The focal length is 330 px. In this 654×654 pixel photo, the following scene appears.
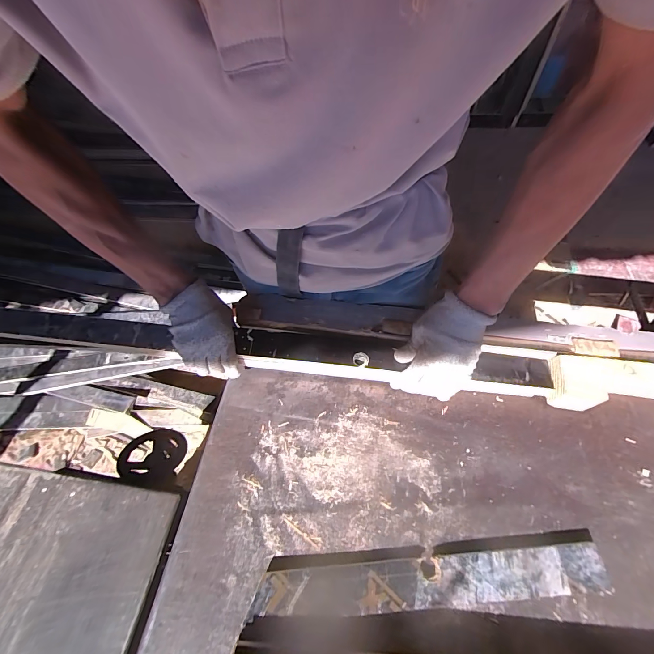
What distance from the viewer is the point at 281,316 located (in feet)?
1.770

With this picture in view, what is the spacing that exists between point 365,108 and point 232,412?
44.7 cm

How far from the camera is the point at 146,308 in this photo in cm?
145.2

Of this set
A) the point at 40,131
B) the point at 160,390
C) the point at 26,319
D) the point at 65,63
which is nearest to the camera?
the point at 65,63

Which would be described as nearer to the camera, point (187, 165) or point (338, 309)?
point (187, 165)

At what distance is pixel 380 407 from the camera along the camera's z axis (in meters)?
0.516

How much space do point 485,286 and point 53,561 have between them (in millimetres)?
635

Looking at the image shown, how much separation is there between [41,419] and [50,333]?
894 mm

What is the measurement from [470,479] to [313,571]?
0.792 feet

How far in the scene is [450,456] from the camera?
1.575ft

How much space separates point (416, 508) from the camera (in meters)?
0.443

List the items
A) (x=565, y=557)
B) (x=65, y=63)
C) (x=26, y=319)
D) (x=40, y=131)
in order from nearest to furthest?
(x=65, y=63) → (x=40, y=131) → (x=565, y=557) → (x=26, y=319)

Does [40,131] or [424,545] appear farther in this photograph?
[424,545]

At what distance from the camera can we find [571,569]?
1.299ft

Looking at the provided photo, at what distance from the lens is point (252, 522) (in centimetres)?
43.5

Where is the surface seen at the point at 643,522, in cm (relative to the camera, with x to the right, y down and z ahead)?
(41.6, 25.7, 43.3)

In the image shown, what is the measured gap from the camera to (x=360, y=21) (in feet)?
0.494

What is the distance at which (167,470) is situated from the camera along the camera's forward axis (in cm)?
60.6

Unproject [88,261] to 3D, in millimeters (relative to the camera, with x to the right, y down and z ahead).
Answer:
(-1178, -324, 1632)

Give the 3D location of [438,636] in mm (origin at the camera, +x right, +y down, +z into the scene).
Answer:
(125, 348, 370)

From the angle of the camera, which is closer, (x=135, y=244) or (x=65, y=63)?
(x=65, y=63)

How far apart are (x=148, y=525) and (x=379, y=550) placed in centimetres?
30.2

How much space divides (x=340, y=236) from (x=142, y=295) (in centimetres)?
141.4
